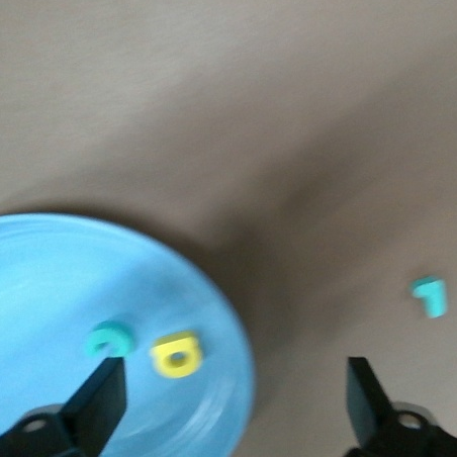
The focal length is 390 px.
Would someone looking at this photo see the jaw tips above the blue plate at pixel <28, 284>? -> nope
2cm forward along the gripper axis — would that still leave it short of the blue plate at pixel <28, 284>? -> yep
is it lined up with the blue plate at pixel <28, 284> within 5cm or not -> nope
